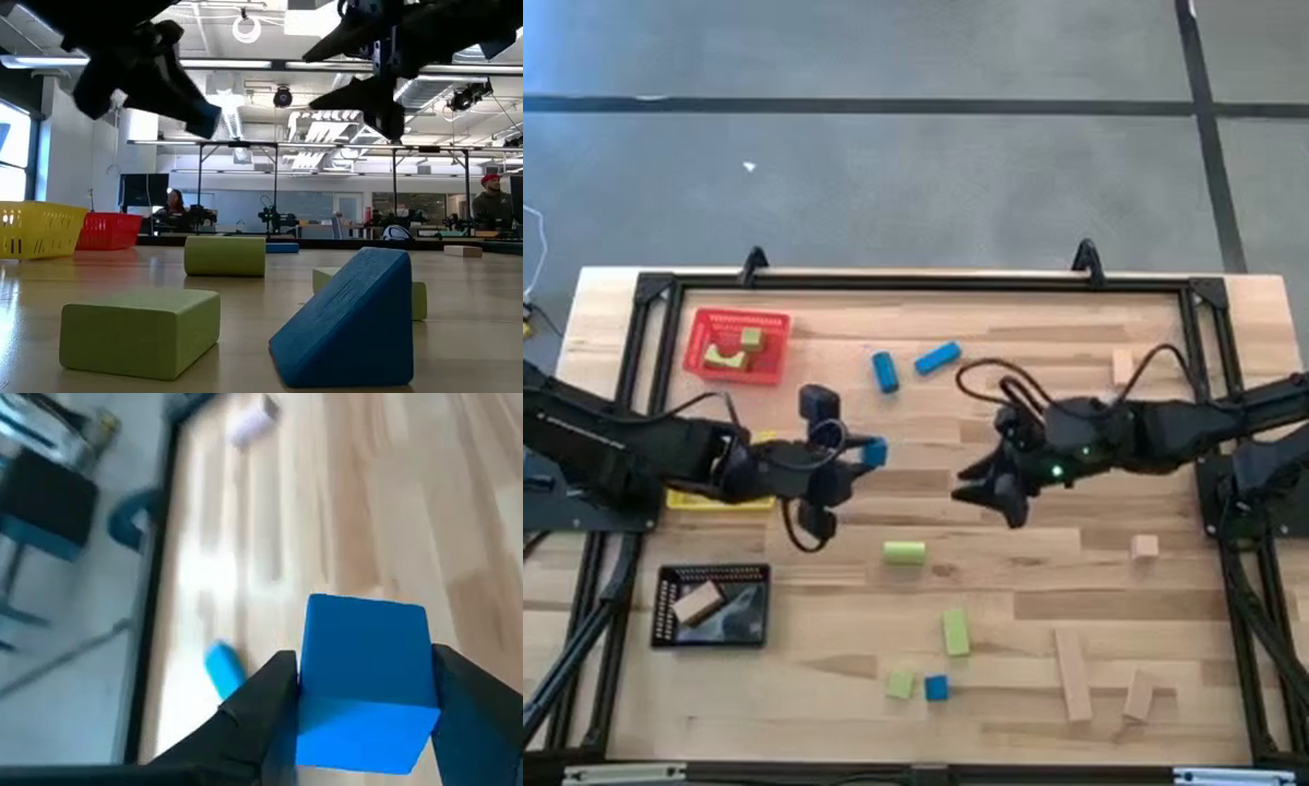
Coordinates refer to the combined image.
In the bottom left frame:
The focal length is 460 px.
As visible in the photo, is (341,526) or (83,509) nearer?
(341,526)

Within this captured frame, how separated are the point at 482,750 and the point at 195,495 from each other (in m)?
0.524

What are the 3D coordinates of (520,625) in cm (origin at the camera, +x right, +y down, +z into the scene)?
(13.9, 1.9, 22.9)

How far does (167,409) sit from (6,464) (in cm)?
320.8

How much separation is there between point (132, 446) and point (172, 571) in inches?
135.60

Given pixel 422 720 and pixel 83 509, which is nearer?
pixel 422 720

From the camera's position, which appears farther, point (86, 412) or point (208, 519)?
point (86, 412)

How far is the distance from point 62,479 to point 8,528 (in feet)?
1.690

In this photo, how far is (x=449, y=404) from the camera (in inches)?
12.72

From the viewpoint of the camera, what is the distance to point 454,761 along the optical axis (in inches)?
3.11

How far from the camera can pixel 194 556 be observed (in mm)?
510

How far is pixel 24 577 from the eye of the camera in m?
4.186

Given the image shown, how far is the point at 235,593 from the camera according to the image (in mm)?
432

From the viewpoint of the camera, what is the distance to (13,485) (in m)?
3.308

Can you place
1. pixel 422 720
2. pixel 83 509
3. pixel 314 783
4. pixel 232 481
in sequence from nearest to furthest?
pixel 422 720 < pixel 314 783 < pixel 232 481 < pixel 83 509

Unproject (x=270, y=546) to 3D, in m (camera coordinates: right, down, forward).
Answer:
(0.009, -0.039, 0.417)

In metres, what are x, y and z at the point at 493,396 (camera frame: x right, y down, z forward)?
(0.159, -0.132, 0.296)

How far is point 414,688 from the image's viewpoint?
89mm

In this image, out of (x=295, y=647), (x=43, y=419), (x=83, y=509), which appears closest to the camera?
(x=295, y=647)

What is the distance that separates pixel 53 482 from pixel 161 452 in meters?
3.215

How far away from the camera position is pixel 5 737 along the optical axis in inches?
128.70

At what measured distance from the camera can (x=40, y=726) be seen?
2938mm

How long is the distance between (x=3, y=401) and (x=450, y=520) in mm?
4898
